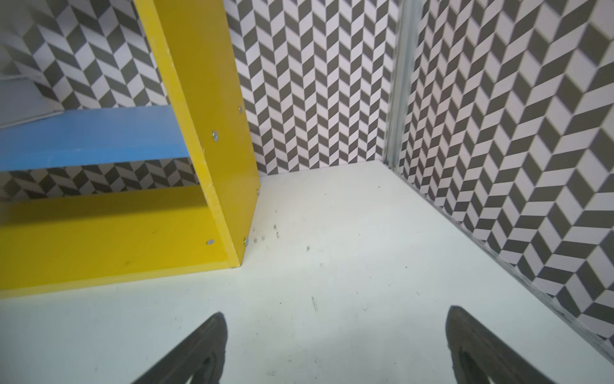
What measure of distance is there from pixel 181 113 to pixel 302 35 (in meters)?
0.337

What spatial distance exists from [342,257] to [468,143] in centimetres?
26.7

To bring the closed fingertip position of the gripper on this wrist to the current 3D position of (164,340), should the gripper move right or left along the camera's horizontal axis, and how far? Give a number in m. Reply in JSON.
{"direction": "left", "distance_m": 0.133}

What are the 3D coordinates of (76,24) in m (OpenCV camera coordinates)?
(-0.357, -0.242, 0.327)

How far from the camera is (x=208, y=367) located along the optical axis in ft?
0.278

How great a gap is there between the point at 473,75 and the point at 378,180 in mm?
217

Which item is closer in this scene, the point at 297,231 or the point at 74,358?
the point at 74,358

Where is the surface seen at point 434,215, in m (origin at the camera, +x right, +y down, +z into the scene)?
(0.208, 0.031, 0.362)

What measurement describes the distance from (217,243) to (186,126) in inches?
6.02

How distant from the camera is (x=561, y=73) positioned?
220mm

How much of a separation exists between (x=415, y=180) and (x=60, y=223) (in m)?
0.639

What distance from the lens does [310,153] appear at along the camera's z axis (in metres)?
0.515

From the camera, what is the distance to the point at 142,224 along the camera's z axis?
12.06 inches

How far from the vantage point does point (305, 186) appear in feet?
1.443

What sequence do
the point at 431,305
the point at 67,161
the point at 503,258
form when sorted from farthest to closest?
the point at 503,258, the point at 431,305, the point at 67,161

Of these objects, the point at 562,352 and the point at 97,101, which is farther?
the point at 97,101

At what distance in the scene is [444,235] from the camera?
1.056 feet

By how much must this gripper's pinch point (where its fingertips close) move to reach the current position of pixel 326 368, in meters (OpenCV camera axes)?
(0.012, 0.082, 0.081)

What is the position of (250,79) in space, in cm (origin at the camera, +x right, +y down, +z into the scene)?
(-11.5, -20.5, 40.7)

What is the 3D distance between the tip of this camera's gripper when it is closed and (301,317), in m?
0.131

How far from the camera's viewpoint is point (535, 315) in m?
0.222

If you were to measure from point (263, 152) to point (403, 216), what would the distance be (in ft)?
1.024

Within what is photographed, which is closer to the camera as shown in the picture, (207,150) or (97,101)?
(207,150)

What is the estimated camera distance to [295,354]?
18.5 cm

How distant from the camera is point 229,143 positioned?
0.261m

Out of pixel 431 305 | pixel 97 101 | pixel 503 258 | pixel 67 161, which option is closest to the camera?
pixel 67 161

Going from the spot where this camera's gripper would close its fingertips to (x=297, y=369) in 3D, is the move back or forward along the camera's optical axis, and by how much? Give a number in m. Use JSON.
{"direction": "forward", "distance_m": 0.081}
